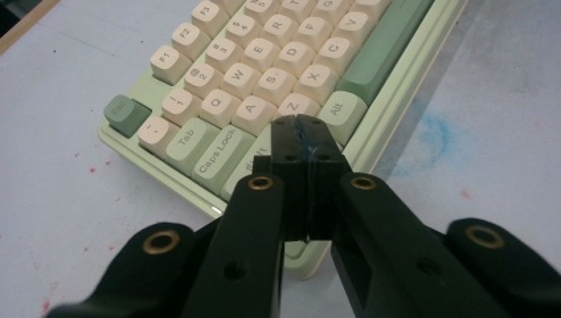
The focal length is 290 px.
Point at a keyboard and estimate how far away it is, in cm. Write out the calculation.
Location: (261, 73)
Edges: (106, 108), (406, 108)
Size in the image = 406 - 106 = 300 px
Real size ~ 15.4 cm
Distance from the camera = focal length * real size / size in the image = 290 * 15.4 / 300 = 14.9 cm
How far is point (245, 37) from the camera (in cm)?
15.8
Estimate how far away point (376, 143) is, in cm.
12.6
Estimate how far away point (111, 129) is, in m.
0.159
